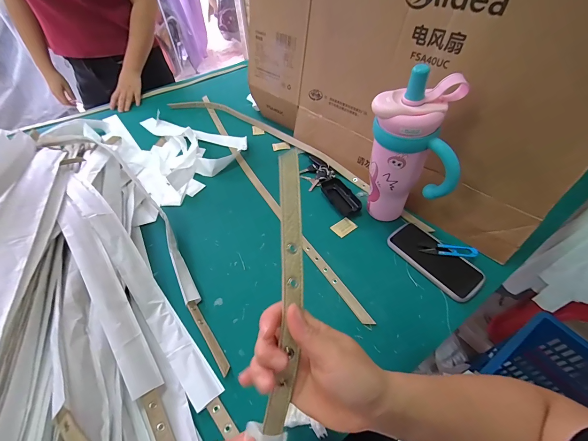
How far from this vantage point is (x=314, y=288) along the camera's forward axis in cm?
50.9

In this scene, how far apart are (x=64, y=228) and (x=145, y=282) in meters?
0.163

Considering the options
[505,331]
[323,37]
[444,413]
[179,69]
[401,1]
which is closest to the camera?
[444,413]

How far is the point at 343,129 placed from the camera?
682 mm

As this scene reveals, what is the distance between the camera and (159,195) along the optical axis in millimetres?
686

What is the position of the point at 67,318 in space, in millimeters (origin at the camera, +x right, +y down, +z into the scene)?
(-307, 133, 376)

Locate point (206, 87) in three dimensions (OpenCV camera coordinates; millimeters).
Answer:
(-344, -521, 1090)

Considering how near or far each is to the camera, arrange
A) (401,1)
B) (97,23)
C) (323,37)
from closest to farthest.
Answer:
(401,1)
(323,37)
(97,23)

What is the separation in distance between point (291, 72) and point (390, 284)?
579 millimetres

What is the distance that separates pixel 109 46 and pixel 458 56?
3.614 ft

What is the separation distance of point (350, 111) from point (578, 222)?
2.197ft

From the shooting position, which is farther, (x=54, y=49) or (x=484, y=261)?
(x=54, y=49)

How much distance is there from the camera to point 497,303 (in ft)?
4.212

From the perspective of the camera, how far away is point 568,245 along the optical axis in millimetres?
706

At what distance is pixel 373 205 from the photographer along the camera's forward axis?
1.944 feet

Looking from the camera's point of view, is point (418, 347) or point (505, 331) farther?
point (505, 331)

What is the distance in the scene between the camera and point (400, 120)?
0.411m

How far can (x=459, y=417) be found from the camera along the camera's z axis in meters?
0.247

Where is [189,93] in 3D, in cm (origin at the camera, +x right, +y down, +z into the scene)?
(-40.6, -49.2, 107.4)

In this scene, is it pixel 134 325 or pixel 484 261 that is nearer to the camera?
pixel 134 325

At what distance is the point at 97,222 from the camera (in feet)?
1.691

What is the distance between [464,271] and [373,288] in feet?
0.570

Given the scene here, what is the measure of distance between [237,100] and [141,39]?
40.1 centimetres
